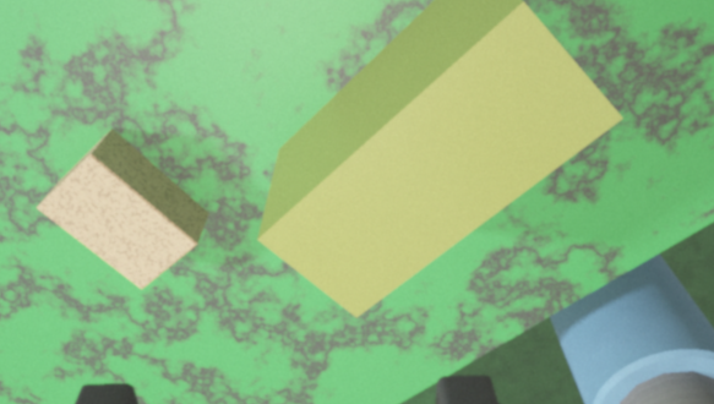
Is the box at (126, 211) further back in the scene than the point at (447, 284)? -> nope
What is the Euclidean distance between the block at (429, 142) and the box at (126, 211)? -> Straight line: 15.7 cm.
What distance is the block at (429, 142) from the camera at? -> Roughly 22.4 cm from the viewpoint.
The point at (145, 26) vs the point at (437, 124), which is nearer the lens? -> Should be the point at (437, 124).
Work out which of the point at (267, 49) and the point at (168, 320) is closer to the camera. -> The point at (267, 49) is closer.
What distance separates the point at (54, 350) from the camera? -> The camera is 38.5 cm from the point at (54, 350).
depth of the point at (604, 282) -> Depth: 35.8 cm.
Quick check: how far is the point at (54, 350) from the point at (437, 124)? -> Just about 29.9 cm.
